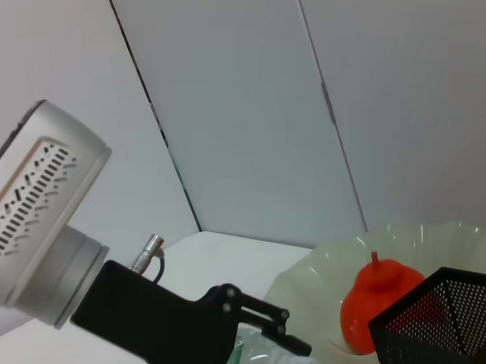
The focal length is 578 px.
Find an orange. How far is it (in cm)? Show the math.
Pixel: (380, 297)
Edges: (345, 341), (399, 263)
Size in the image = sqrt((399 - 345)^2 + (341 - 263)^2) = 95 px
Physical size: about 8.3 cm
Depth = focal length * physical size / size in the image = 578 * 8.3 / 95 = 50.5 cm
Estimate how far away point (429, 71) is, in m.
0.513
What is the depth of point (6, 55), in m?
0.811
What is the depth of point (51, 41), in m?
0.844
